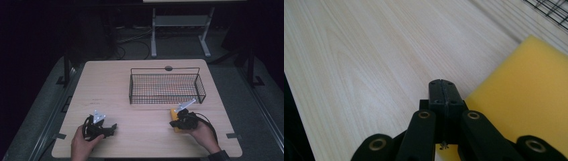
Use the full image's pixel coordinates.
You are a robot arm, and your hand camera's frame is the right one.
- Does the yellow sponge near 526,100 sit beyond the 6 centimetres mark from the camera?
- Yes.
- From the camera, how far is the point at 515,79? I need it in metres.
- I'd say 0.127 metres.
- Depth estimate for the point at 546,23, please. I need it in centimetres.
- 13.6 centimetres, roughly.
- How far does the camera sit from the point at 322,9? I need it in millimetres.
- It's roughly 195 millimetres from the lens.
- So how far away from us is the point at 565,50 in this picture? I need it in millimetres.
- Maybe 127 millimetres.
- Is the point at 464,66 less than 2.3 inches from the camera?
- No.
